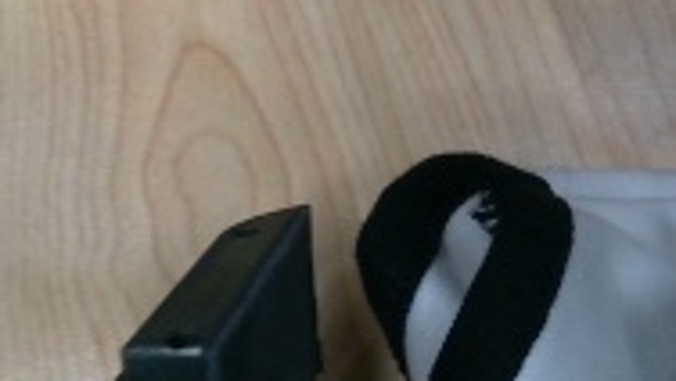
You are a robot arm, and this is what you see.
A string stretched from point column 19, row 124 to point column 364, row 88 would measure 6 cm.
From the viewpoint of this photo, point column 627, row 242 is 10 cm away.
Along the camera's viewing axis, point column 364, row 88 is 14 cm out.
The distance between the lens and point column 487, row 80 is 14 cm.
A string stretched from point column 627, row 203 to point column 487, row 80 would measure 4 cm.
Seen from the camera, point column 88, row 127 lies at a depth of 14 cm.
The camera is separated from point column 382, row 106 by 14 cm.
